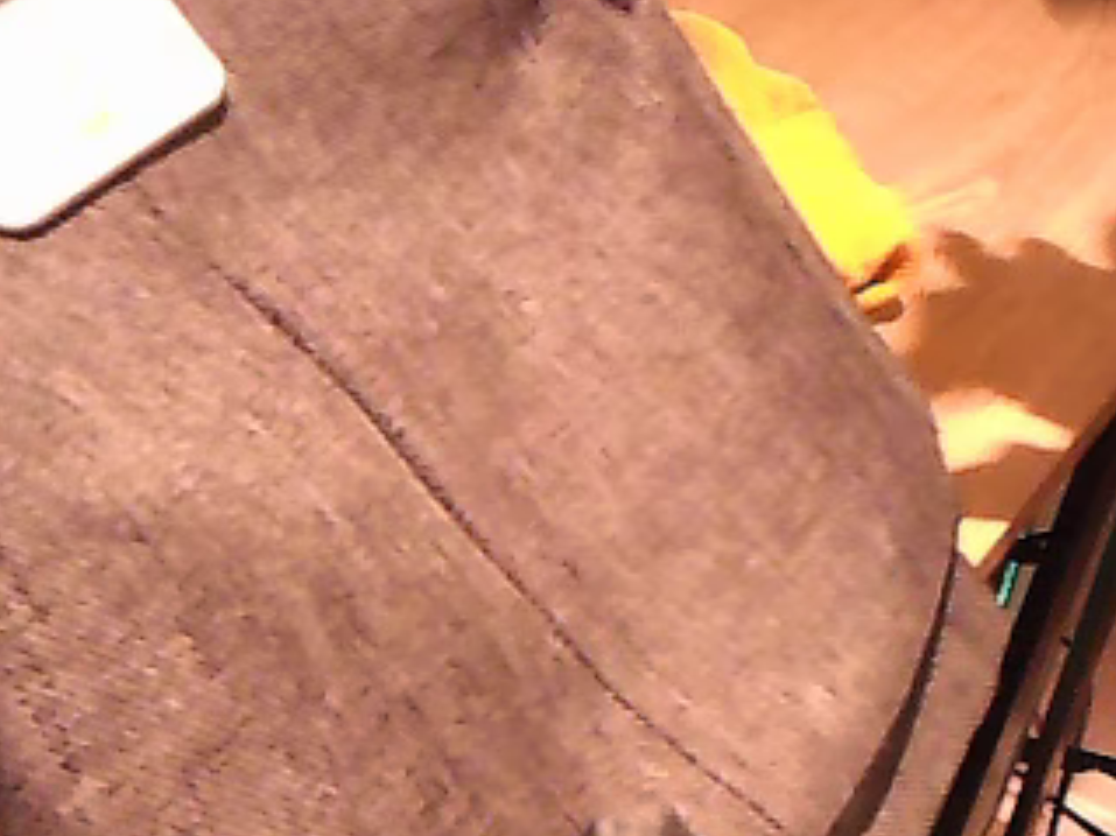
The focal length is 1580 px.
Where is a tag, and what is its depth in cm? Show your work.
Location: (78, 75)
Edge pixels: (0, 9), (113, 173)
Size in the image = √((113 - 0)² + (173 - 9)²) = 199 px
Physical size ≈ 3.0 cm
Depth = focal length · physical size / size in the image = 1580 · 3.0 / 199 = 23.8 cm
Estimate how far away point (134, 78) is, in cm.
23.0
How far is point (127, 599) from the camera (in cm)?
18.1
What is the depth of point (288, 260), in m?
0.23
